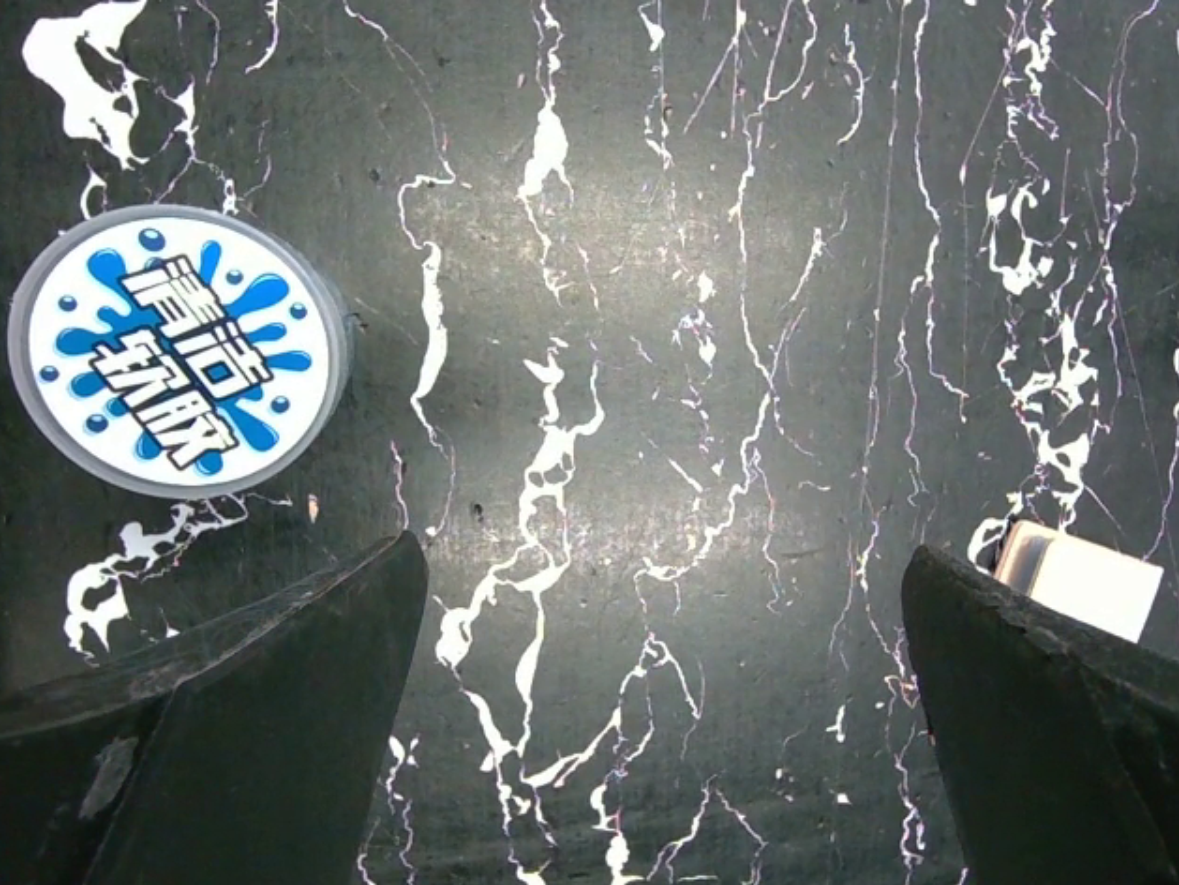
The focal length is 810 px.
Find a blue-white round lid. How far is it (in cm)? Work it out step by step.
Location: (179, 347)
Edges: (110, 480), (239, 223)
Size in pixels = sqrt((239 - 110)^2 + (480 - 223)^2) = 288 px
Real size: about 6.2 cm
Distance = focal length * real size / size in pixels = 810 * 6.2 / 288 = 17.4 cm
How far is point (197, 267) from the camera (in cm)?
17.3
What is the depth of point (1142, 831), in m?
0.073
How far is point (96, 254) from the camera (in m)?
0.166
